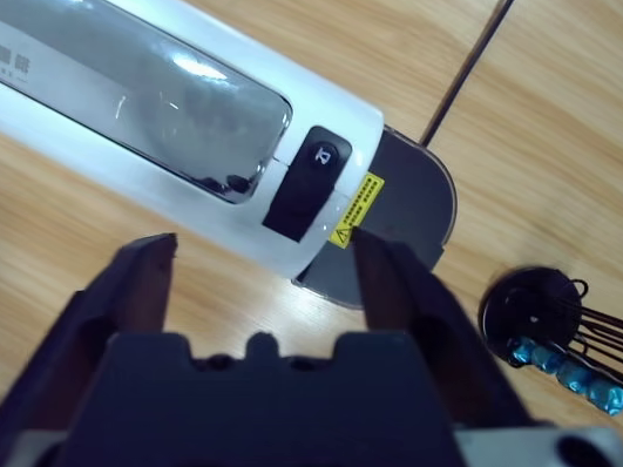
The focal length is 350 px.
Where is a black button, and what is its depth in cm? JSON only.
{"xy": [324, 155], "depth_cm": 14.5}
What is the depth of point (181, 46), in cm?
14.3
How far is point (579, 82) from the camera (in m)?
0.343
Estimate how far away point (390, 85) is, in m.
0.347
